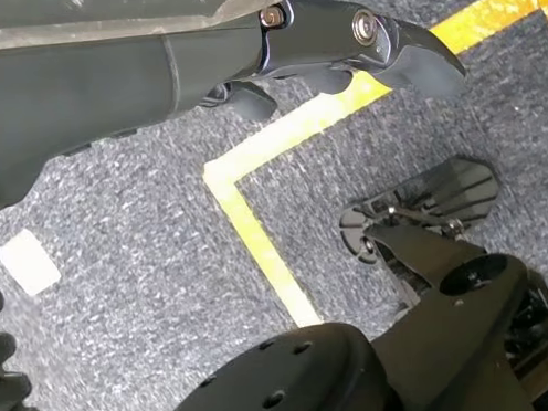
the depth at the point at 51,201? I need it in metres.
About 0.984 m.
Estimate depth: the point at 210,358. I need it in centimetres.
Depth: 97.3 cm.
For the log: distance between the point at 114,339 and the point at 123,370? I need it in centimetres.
About 8.2 cm, straight-line.
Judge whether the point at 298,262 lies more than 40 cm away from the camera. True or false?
True
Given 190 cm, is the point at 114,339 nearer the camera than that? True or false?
True
